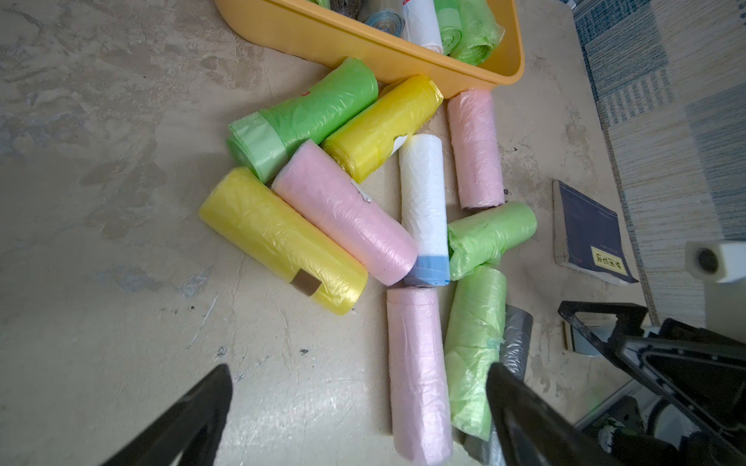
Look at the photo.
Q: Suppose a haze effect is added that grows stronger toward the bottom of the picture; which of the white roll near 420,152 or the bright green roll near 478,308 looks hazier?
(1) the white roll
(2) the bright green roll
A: 2
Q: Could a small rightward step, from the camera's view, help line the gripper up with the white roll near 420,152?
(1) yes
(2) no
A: 1
